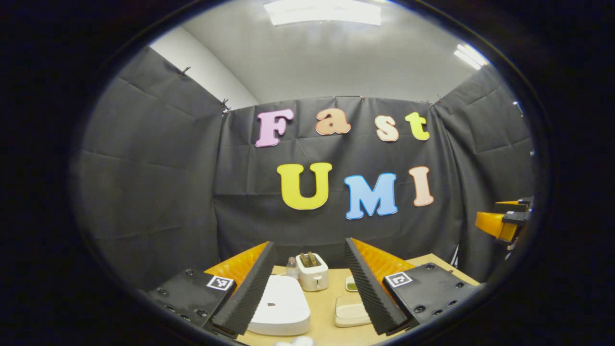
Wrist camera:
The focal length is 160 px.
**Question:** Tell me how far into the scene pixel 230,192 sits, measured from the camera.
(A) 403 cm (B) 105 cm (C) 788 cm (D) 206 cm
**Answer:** B

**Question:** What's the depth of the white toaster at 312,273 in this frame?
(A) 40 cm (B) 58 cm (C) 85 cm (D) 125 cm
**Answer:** B

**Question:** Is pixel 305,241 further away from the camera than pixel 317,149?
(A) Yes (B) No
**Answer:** B

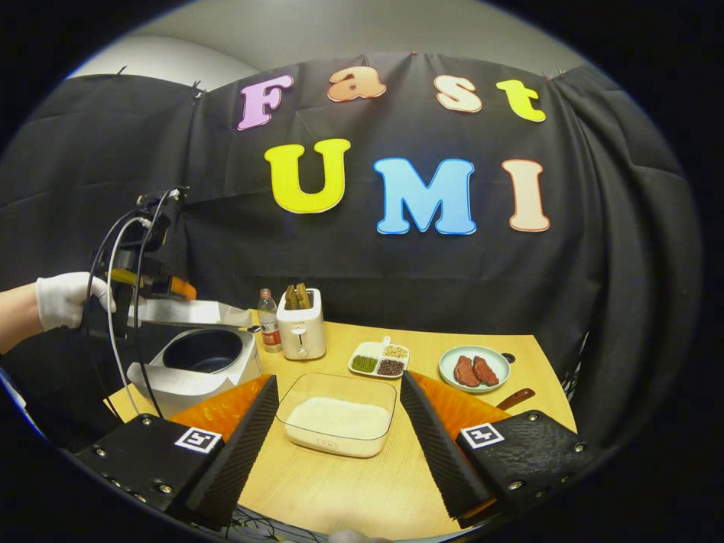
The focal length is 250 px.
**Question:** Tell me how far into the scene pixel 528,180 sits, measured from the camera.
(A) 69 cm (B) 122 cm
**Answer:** A

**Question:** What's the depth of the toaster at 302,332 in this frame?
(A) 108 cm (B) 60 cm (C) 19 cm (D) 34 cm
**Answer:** B

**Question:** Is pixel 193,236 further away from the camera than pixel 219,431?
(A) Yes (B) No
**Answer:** A

